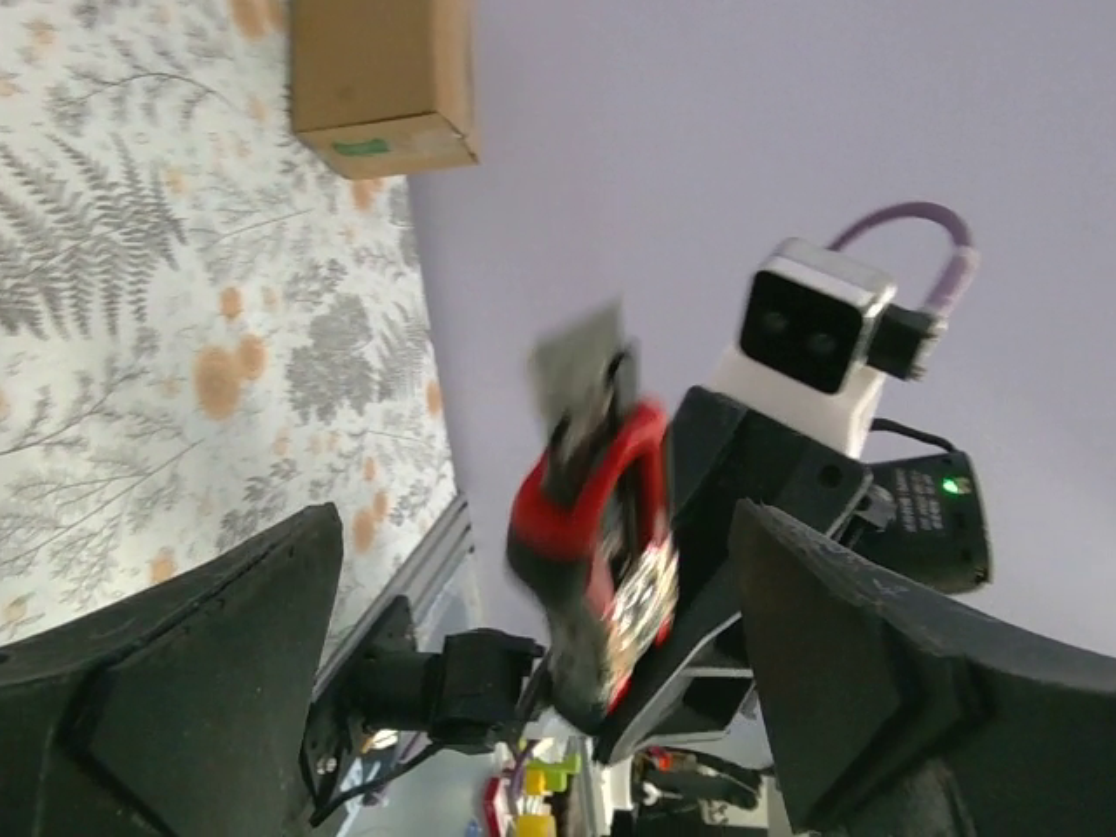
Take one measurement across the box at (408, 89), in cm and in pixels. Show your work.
Physical size ≈ 13.7 cm
Edge pixels: (292, 89), (473, 89)
Size in pixels = 473 − 292 = 181 px
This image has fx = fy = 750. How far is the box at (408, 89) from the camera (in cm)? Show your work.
Depth = focal length × physical size / size in pixels = 750 × 13.7 / 181 = 56.8 cm
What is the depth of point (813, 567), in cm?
10.5
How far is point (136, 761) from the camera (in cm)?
7.2
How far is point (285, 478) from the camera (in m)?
0.54
